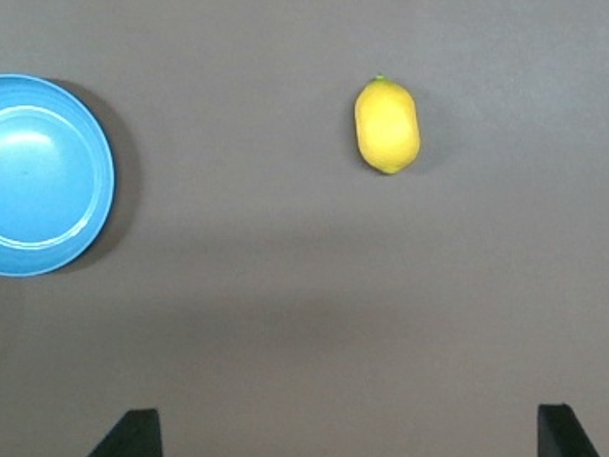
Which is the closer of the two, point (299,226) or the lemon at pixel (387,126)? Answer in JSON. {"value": "lemon at pixel (387,126)"}
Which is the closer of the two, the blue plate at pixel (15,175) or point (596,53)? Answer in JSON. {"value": "point (596,53)"}
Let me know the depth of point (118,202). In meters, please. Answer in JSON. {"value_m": 0.678}
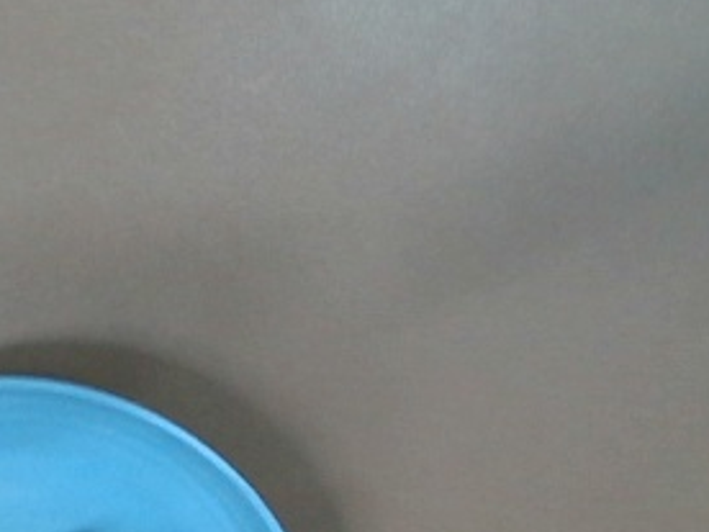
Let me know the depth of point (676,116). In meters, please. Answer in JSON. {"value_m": 0.336}
